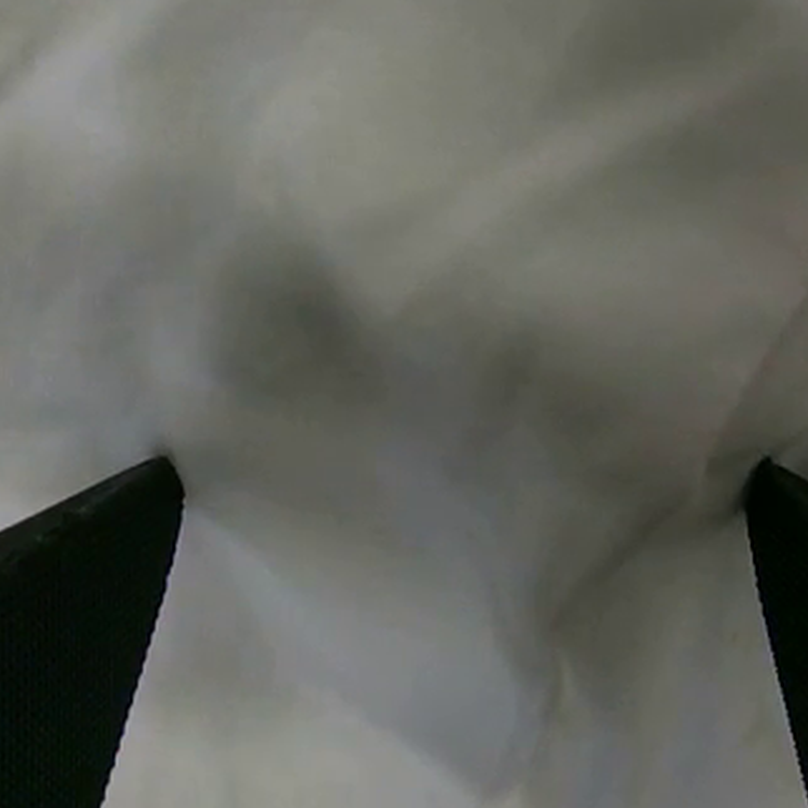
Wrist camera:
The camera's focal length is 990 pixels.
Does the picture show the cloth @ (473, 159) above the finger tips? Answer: Yes.
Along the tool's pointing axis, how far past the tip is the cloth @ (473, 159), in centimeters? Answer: I'd say 1.9 centimeters.
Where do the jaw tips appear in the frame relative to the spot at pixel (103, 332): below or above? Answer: The jaw tips appear below the spot at pixel (103, 332) in the frame.
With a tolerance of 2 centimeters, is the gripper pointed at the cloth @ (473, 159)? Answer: No.
